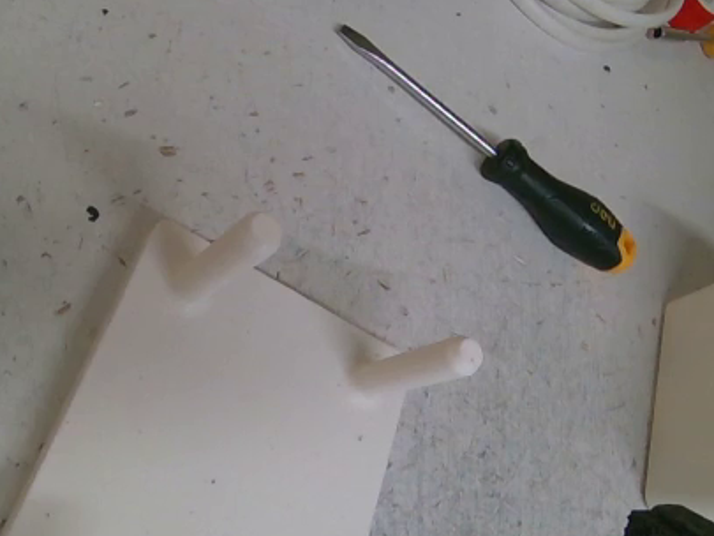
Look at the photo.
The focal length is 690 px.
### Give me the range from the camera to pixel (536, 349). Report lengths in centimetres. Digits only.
35.5

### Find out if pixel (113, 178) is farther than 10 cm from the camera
yes

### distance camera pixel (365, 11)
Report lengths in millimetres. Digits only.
360

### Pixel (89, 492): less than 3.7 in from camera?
no

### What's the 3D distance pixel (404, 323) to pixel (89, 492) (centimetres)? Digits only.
15.3

